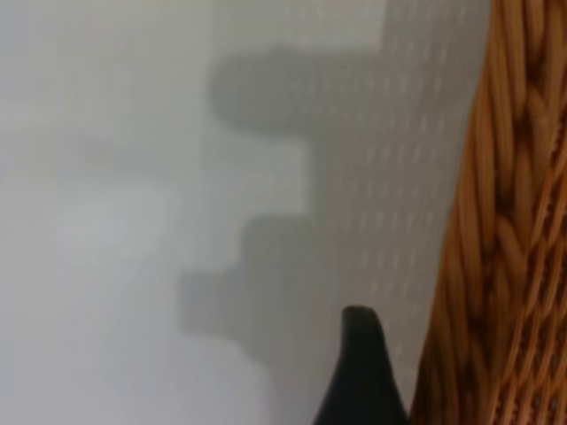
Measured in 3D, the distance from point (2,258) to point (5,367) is 4 cm.
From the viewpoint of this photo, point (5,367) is 18 cm away.
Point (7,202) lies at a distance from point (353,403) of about 15 cm.
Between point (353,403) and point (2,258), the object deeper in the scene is point (2,258).
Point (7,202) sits 18 cm from the camera.
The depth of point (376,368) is 10 cm.
